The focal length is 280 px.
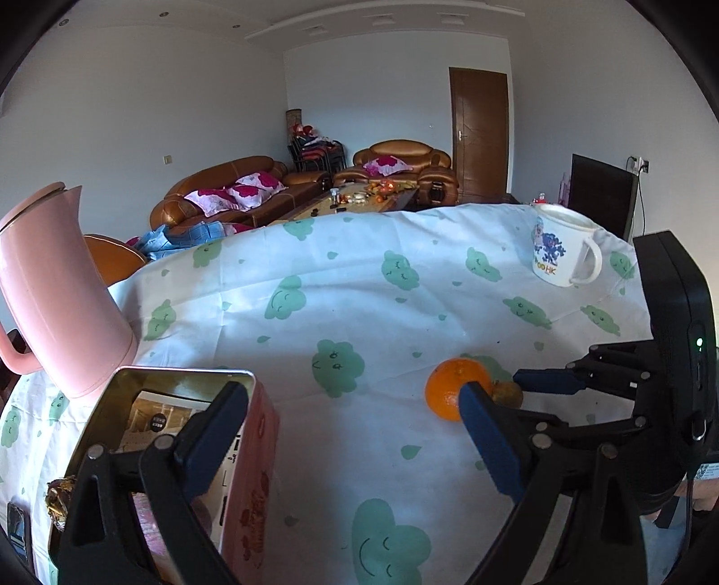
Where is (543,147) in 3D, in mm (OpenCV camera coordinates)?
(2222, -1864, 2205)

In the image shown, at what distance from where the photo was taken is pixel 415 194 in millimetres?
2127

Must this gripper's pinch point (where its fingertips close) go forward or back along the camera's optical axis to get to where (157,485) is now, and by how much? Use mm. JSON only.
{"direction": "back", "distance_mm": 84}

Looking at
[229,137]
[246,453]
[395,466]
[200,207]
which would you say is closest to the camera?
[246,453]

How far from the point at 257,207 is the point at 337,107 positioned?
8.322 feet

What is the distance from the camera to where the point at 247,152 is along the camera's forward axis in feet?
9.950

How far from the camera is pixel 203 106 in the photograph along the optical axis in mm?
2157

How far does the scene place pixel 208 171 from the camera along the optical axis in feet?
7.645

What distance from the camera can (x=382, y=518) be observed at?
0.126 meters

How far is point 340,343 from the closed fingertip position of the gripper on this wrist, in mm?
124

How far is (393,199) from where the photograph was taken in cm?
190.5

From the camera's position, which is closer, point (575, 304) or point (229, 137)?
point (575, 304)

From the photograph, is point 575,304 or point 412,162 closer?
point 575,304

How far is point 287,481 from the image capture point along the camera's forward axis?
0.492 ft

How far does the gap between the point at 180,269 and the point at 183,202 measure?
7.310 ft

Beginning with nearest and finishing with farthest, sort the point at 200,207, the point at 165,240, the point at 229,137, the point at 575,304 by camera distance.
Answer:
the point at 575,304
the point at 165,240
the point at 200,207
the point at 229,137

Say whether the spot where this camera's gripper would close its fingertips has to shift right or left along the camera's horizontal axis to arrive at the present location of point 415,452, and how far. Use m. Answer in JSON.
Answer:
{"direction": "right", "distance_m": 0.043}

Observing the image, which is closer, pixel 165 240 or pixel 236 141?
pixel 165 240

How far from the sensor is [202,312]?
0.304 m

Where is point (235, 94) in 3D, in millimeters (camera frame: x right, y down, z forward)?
(-1502, -2753, 2519)

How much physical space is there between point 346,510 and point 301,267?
27.6 centimetres

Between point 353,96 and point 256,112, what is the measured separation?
147.4 centimetres

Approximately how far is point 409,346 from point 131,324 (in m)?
0.362

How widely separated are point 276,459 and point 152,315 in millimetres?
271

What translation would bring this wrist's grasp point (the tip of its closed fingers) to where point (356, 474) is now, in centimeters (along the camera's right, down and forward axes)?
(0.3, 7.1, 2.2)

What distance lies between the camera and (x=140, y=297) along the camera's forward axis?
30.3cm

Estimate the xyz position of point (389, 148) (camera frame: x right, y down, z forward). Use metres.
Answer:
(0.519, -2.178, 3.296)
